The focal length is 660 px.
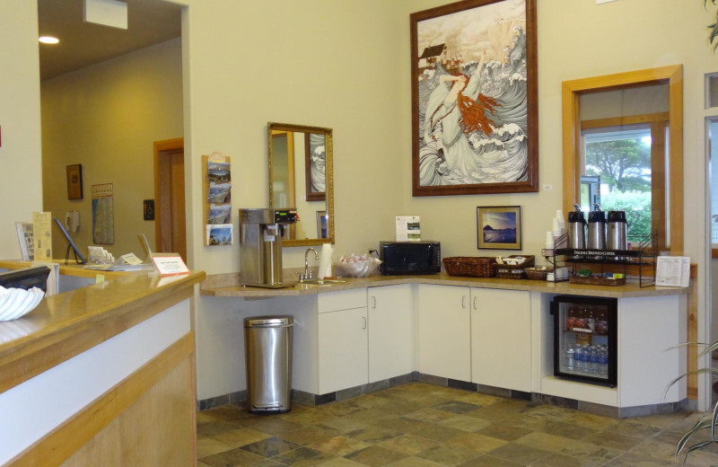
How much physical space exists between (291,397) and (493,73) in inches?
124

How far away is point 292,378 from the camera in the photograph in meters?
4.99

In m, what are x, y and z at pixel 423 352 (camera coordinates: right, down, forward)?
(0.53, 0.99, 5.49)

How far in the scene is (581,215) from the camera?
500 cm

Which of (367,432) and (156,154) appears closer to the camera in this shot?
(367,432)

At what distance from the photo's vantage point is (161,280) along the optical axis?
2.62 m

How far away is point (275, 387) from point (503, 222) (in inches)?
92.2

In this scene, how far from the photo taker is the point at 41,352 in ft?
4.60

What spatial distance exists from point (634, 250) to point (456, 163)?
1.70 metres

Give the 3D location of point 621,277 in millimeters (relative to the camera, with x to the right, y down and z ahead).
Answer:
(1883, 319, 4750)

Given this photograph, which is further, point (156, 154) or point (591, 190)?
point (156, 154)

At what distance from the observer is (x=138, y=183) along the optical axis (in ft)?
21.9

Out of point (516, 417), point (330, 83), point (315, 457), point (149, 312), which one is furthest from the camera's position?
point (330, 83)

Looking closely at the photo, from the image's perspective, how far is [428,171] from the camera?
20.0 ft

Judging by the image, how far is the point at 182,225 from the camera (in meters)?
6.51

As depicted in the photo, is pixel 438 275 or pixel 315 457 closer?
pixel 315 457

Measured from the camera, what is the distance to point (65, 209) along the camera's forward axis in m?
7.56

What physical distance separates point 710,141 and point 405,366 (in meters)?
2.85

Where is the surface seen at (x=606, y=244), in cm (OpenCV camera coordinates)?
(181, 8, 485)

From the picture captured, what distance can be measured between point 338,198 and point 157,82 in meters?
2.20

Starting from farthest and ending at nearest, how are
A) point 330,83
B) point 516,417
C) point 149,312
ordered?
1. point 330,83
2. point 516,417
3. point 149,312

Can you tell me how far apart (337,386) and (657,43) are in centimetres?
343

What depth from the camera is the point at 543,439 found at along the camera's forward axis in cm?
407
